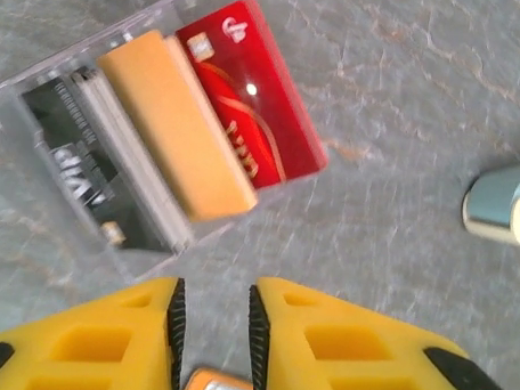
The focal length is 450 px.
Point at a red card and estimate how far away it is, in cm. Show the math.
Location: (251, 102)
Opposite edges: (214, 13), (296, 177)
Size in the image = √((296 - 214)² + (177 - 13)²) = 183 px
Real size ≈ 8.4 cm
Depth = focal length · real size / size in the image = 450 · 8.4 / 183 = 20.7 cm
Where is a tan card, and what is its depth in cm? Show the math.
Location: (177, 126)
Opposite edges: (133, 40), (221, 215)
Size in the image = √((221 - 133)² + (215 - 40)²) = 196 px
Real size ≈ 8.8 cm
Depth = focal length · real size / size in the image = 450 · 8.8 / 196 = 20.2 cm
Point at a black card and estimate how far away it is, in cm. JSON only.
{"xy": [86, 167], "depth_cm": 19.6}
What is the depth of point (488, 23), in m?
0.340
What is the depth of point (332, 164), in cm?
29.4
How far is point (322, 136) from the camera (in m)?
0.289
